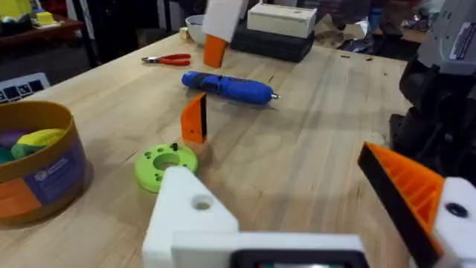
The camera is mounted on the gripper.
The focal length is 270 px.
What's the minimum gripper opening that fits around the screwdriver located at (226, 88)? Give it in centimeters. My estimate is 5 centimeters.
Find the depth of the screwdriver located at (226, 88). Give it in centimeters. About 57 centimeters from the camera.
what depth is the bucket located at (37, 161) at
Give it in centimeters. The depth is 28 centimeters.
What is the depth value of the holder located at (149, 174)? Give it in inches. It's roughly 14 inches from the lens.
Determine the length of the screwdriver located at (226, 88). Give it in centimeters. Approximately 22 centimeters.
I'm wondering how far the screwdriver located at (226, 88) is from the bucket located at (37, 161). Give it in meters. It's about 0.36 meters.
